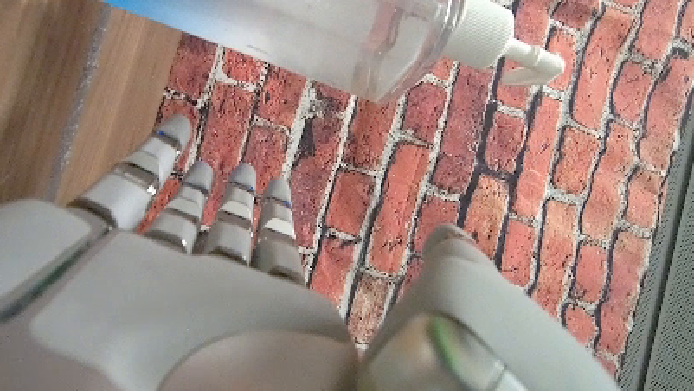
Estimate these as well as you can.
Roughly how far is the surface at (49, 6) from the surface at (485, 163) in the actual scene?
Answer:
Roughly 60 centimetres
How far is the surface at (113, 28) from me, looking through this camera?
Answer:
Roughly 26 centimetres
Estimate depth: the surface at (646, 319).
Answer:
Roughly 142 centimetres
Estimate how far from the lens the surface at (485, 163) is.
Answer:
Roughly 64 centimetres
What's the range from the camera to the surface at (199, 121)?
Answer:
Roughly 51 centimetres
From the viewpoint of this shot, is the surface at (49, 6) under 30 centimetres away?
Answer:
Yep
